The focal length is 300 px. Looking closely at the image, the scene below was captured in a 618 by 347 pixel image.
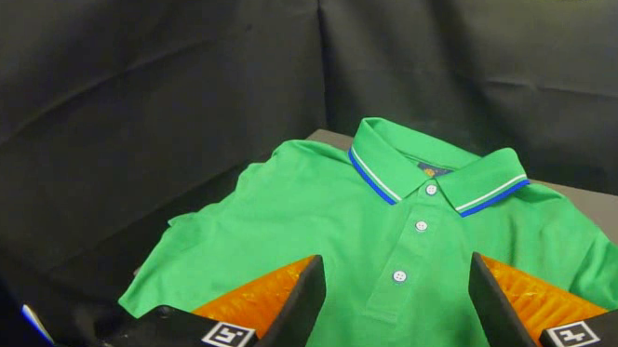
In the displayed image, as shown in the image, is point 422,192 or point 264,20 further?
point 264,20

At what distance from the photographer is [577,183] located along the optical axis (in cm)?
60.1

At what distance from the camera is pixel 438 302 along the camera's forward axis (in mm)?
176

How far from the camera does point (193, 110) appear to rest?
67.6 centimetres

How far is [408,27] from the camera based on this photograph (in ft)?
2.108

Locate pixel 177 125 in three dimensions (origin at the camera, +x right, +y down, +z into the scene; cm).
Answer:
(-32.2, -11.7, 67.4)

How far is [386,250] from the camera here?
223mm

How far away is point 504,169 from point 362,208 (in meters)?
0.134

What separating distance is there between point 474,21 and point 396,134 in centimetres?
52.6

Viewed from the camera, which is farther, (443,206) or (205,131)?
(205,131)

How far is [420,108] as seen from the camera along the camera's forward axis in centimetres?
76.3

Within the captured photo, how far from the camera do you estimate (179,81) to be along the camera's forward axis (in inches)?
24.64

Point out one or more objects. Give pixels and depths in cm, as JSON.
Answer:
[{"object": "grey table", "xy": [591, 203], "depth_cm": 19.5}, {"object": "buttoned placket", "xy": [409, 250], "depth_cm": 21.4}]

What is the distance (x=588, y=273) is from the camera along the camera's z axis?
0.447ft

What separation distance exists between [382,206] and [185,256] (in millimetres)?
178

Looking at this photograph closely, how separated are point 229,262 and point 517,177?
0.253 m

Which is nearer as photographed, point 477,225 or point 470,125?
point 477,225

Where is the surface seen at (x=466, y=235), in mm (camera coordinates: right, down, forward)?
(123, 61, 218)
